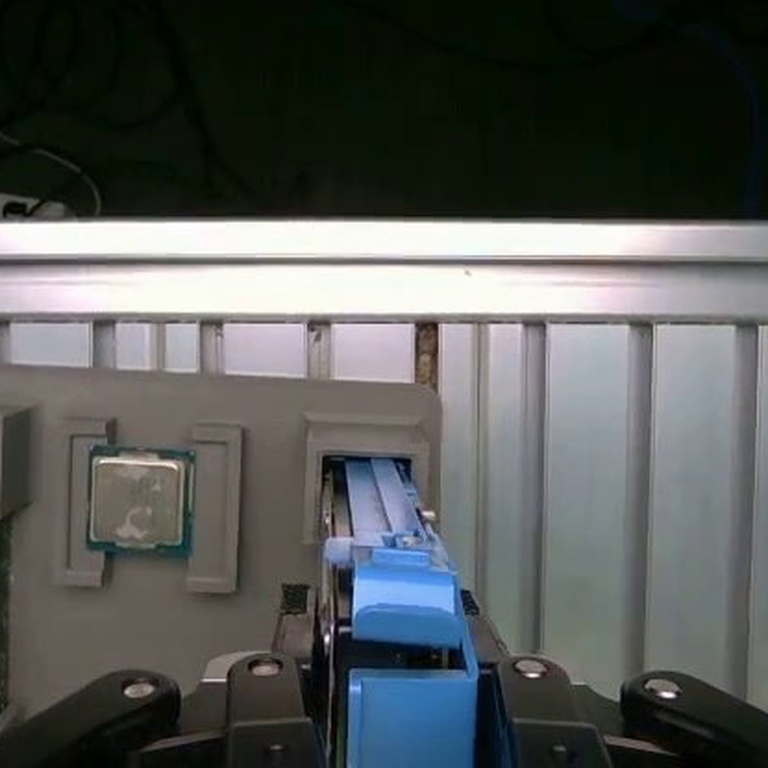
> If they were matching objects, which would take up more pixels in this wrist-camera shot, the processor chip at pixel x=143, y=500 or the disk?
the disk
> Sorting detections by x ascending, would the grey holder tray at pixel x=254, y=408 come after or before an object sitting exactly at the image centre?
before
> Suppose a caption reads 'the disk appears on the right side of the processor chip at pixel x=143, y=500'. Is the caption correct?
yes
> To push the disk closer to the processor chip at pixel x=143, y=500, which way in the camera image should the gripper shove it, right or left?
left
> If both were the same real size, which would look smaller in the photo: the disk or the processor chip at pixel x=143, y=500?
the processor chip
